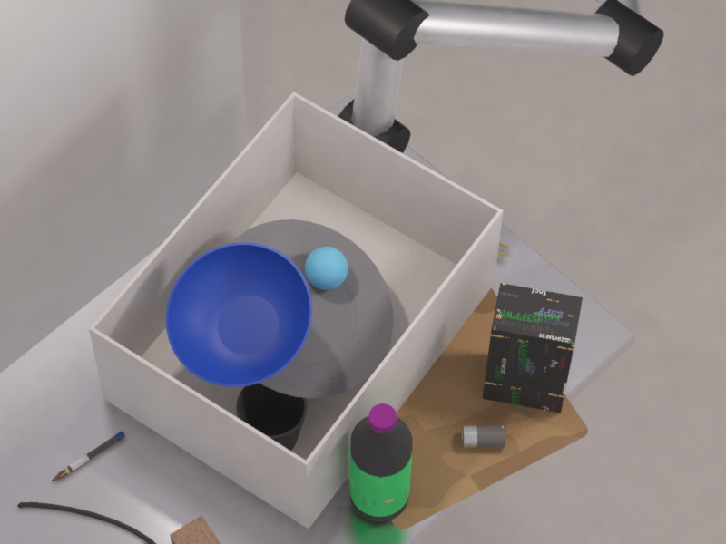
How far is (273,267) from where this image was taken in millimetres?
2416

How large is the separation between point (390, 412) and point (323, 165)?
45.5 centimetres

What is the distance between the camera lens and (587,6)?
3.814m

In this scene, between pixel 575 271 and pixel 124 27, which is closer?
pixel 124 27

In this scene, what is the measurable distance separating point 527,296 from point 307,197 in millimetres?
392

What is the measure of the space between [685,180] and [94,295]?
1102 mm

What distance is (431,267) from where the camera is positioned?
2.619m

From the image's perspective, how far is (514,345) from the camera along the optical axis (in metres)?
2.403

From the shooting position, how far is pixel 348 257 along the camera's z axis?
99.74 inches

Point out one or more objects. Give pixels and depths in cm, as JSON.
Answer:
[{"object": "battery", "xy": [484, 436], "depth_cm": 247.5}, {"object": "box", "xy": [531, 347], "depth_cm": 239.9}]

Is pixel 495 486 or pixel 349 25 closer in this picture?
pixel 349 25

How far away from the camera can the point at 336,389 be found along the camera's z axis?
8.055 feet

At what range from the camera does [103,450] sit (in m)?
2.483

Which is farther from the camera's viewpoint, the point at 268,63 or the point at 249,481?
the point at 268,63

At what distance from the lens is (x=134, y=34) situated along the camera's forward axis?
270.8cm

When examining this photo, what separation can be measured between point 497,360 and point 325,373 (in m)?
0.202

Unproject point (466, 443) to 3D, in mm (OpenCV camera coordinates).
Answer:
(122, 202, 2478)

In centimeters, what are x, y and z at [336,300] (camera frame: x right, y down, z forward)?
(-3.2, 3.4, 251.4)
